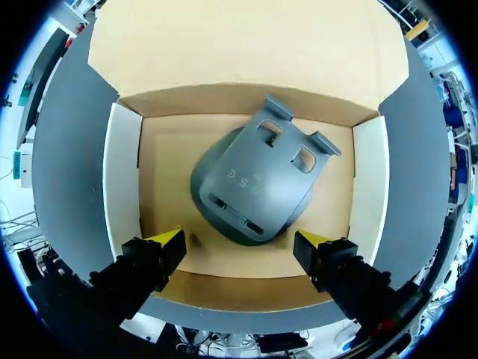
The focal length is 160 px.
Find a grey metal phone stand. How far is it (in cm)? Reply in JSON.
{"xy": [252, 181], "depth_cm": 9.2}
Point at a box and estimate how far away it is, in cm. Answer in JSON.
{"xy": [226, 71], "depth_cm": 6.9}
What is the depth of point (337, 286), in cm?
4.6
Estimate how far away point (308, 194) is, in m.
0.11
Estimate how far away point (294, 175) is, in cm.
9.1
